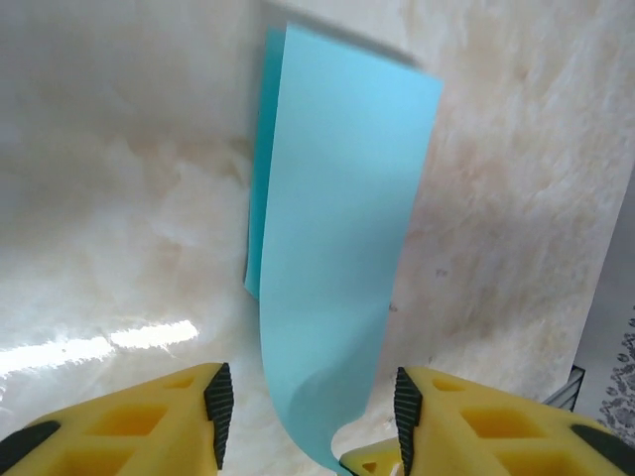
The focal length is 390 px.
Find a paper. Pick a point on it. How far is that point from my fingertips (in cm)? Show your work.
Where the fingertips would meet: pixel (314, 383), depth ≈ 9.4 cm
Paper: pixel (338, 173), depth ≈ 18.1 cm
Forward = object depth − fingertip depth = 18.1 − 9.4 = 8.7 cm
Right of the fingertips ≈ 1.2 cm
Down from the fingertips ≈ -6.6 cm
Distance = √(forward² + right² + down²) = √(8.7² + 1.2² + (-6.6)²) = 11.0 cm
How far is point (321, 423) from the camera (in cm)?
22.2
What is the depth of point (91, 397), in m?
0.139
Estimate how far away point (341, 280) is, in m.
0.201
